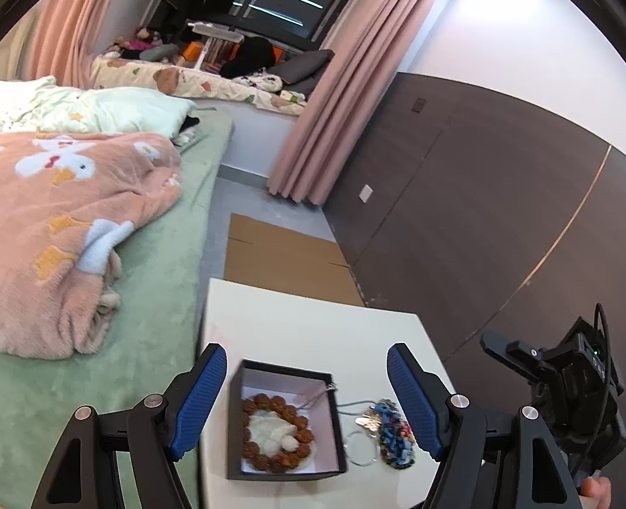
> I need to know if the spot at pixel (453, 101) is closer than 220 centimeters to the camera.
Yes.
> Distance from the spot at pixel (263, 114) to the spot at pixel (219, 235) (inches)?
33.7 inches.
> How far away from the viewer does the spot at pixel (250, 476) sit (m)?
0.159 meters.
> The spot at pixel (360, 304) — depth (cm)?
126.9 centimeters.
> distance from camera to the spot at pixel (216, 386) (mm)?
95 millimeters.
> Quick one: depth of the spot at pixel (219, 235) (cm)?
120.2 centimeters.
